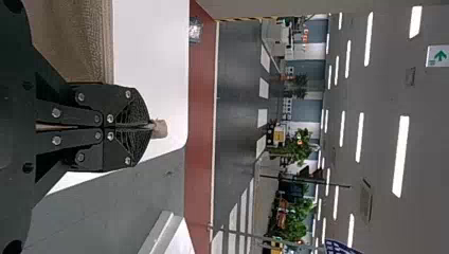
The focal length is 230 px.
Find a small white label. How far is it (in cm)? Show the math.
Location: (436, 60)
Endpoints: (437, 46), (437, 67)
Size in the image = 67 - 46 = 21 px
Real size ≈ 22.5 cm
Depth = focal length * real size / size in the image = 230 * 22.5 / 21 = 246.4 cm
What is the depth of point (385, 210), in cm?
400.4
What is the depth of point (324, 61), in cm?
1255.9
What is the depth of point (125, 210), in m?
1.577
